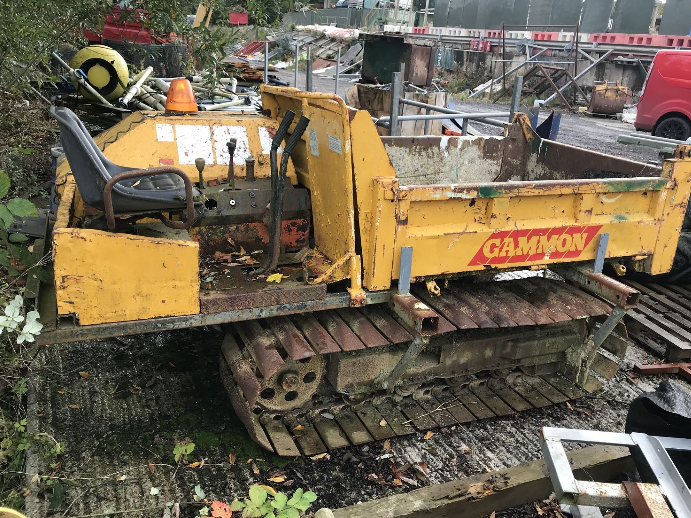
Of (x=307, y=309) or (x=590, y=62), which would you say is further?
(x=590, y=62)

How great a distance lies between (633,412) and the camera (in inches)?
116

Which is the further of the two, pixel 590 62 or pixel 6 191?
pixel 590 62

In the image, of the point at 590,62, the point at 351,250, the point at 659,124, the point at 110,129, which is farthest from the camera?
the point at 590,62

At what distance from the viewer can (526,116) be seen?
4795 millimetres

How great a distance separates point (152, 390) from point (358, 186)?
6.26ft

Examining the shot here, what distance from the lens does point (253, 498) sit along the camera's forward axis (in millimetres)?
2170

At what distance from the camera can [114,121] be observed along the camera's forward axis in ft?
24.2

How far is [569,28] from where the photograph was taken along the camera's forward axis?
82.6 ft

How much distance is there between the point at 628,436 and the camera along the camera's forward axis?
271 cm

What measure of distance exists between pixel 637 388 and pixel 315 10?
4.93m

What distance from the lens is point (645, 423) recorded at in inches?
114

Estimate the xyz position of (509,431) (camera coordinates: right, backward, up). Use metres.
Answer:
(1.02, -3.67, -1.08)

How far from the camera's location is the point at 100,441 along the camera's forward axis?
3.26m

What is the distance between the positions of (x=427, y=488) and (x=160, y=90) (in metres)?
7.52

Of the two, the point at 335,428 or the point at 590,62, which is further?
the point at 590,62

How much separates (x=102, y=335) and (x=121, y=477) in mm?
788

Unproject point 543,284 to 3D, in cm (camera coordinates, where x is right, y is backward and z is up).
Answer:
(133, -395, -17)

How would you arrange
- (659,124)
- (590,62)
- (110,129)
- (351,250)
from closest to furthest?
(351,250) < (110,129) < (659,124) < (590,62)

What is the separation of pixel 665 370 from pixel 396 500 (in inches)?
109

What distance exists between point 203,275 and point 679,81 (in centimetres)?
1177

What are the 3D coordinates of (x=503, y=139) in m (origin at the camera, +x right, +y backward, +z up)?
(1.30, -4.83, 0.99)

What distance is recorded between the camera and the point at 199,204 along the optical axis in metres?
3.34
